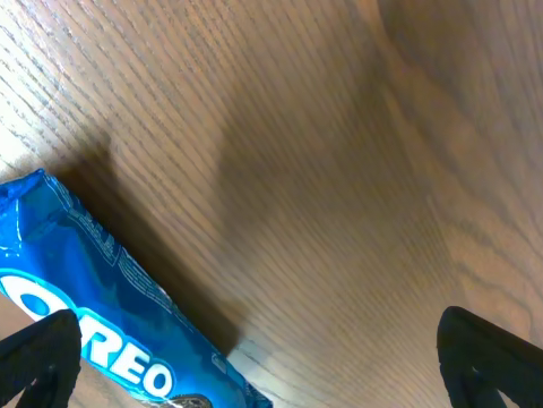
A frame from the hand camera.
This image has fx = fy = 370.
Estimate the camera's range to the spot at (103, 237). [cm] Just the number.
15.1

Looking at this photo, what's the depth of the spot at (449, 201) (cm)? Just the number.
22.8

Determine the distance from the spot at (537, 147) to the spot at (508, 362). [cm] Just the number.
21.1

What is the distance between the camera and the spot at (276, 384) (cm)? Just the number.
25.2

